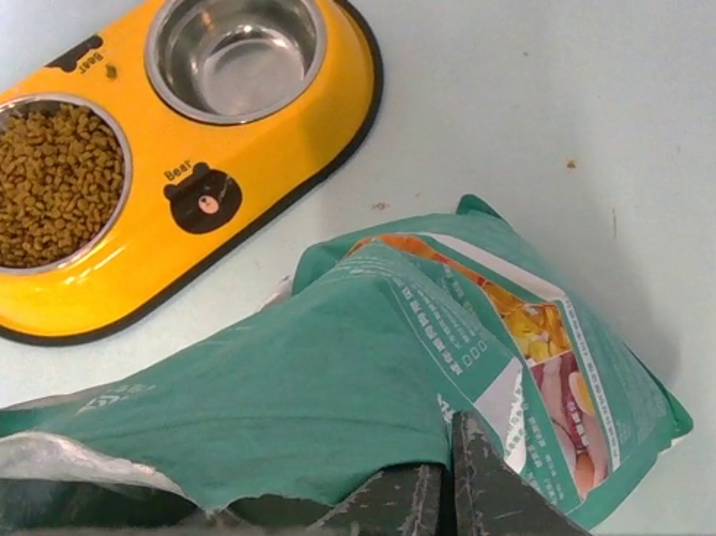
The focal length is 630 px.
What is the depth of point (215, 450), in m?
0.113
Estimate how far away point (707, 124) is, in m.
0.496
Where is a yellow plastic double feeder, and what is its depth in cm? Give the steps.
Position in the image: (230, 86)
Edge pixels: (83, 43), (220, 257)
Size in the image = √((220 − 83)² + (257 − 43)²) = 254 px
Actual size ≈ 19.0 cm
Depth = focal length × actual size ÷ size in the image = 630 × 19.0 ÷ 254 = 47.1 cm
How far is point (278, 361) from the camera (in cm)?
13.6
